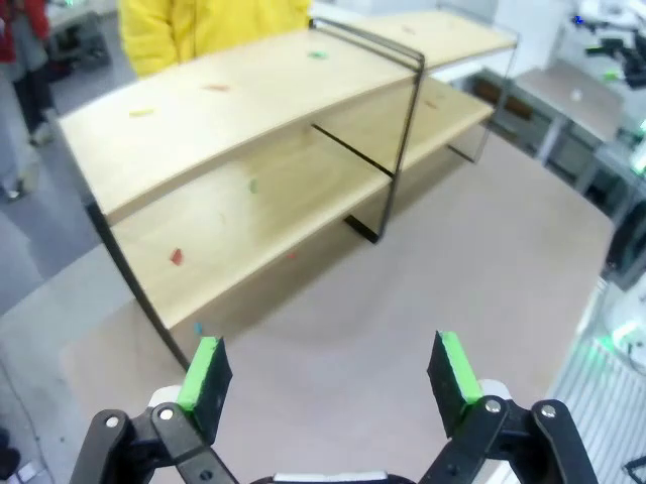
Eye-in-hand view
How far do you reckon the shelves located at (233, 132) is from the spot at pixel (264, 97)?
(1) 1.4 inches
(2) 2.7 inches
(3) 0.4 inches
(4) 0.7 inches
(2) 2.7 inches
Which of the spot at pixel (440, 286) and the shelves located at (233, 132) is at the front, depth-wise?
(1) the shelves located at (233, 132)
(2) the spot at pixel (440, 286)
(1) the shelves located at (233, 132)
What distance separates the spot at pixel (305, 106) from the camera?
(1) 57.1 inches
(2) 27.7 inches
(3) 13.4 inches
(3) 13.4 inches
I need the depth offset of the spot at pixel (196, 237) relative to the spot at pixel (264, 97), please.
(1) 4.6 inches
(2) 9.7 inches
(1) 4.6 inches
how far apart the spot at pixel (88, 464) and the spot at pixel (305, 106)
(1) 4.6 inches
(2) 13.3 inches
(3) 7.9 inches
(2) 13.3 inches
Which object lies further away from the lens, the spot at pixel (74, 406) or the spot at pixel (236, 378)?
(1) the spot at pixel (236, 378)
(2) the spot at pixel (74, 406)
(2) the spot at pixel (74, 406)
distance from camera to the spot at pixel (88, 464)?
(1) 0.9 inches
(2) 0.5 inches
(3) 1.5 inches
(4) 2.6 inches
(4) 2.6 inches
